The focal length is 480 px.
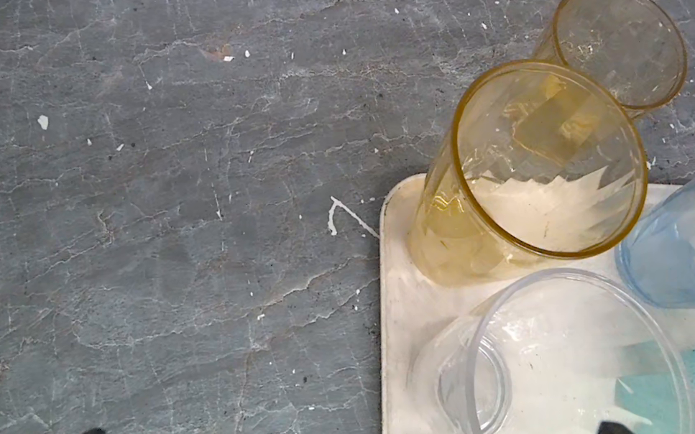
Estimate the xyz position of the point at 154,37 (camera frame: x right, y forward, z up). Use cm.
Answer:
(-14.3, 35.2, 12.5)

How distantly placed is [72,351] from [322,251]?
157 mm

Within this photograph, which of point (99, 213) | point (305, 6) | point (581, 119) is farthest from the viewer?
point (305, 6)

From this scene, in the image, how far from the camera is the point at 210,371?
0.969 feet

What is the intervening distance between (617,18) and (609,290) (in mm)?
199

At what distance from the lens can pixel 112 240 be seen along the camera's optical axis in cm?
31.1

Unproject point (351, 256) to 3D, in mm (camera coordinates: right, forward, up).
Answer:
(3, 322, -23)

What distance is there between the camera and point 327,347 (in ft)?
1.00

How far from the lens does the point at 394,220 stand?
32.7 cm

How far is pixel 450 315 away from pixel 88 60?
0.30 m

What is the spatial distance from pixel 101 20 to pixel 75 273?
175mm

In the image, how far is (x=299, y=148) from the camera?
0.34 metres

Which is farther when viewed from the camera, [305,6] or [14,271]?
[305,6]

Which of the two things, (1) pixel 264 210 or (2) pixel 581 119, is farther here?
(1) pixel 264 210

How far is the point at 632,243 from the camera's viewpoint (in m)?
0.32

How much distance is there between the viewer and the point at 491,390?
294 mm

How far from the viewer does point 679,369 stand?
17.7 centimetres

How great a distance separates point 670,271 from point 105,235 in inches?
13.71

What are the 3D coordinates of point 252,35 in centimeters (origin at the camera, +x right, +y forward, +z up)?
(-7.2, 36.1, 13.0)

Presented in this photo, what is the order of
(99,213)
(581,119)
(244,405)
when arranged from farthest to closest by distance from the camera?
(99,213) → (244,405) → (581,119)

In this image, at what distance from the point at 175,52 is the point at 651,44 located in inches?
12.70

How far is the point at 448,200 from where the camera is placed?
0.21 metres

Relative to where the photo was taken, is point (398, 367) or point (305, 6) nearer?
point (398, 367)
